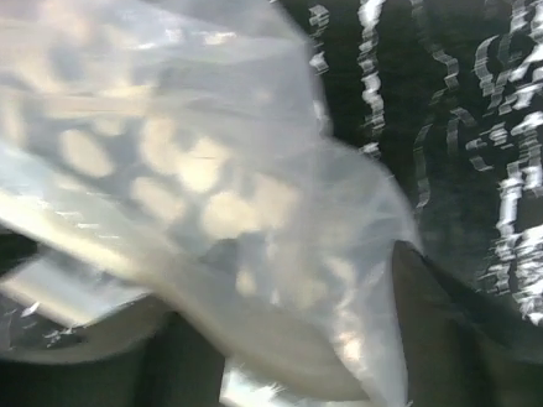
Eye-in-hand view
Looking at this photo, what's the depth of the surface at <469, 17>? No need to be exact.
32 cm
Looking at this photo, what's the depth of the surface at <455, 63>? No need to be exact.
32 cm
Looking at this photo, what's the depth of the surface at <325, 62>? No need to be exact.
34 cm
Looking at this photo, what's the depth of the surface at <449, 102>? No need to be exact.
32 cm
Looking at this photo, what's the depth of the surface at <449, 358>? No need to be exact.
9 cm
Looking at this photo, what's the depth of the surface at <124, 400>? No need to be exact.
7 cm
